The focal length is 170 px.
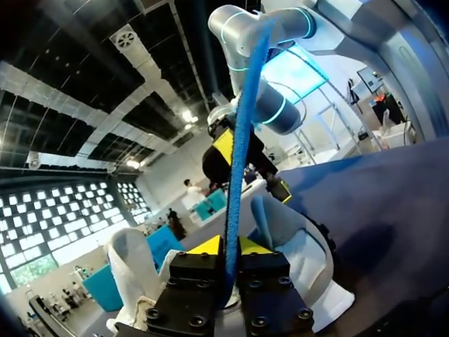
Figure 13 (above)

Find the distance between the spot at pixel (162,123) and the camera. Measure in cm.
~641 centimetres
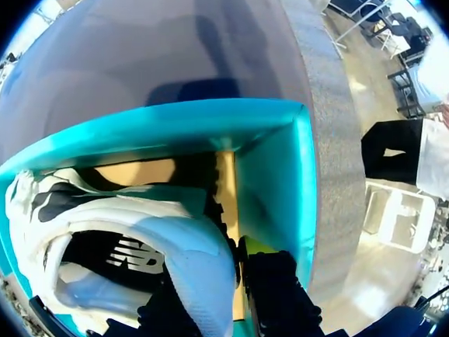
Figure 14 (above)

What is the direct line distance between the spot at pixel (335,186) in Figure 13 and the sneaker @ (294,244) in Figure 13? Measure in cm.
~27 centimetres
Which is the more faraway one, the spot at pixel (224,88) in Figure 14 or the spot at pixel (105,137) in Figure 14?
the spot at pixel (224,88) in Figure 14
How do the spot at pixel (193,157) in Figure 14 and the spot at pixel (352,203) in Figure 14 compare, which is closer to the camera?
the spot at pixel (193,157) in Figure 14
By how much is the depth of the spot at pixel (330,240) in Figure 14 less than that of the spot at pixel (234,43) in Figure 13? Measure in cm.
12 centimetres
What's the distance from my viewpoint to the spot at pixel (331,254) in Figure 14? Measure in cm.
~22 centimetres
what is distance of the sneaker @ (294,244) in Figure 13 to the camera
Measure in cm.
~9 centimetres
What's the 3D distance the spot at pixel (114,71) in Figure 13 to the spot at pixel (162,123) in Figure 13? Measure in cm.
~345 centimetres
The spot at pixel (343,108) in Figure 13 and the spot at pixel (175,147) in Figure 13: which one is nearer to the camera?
the spot at pixel (343,108) in Figure 13
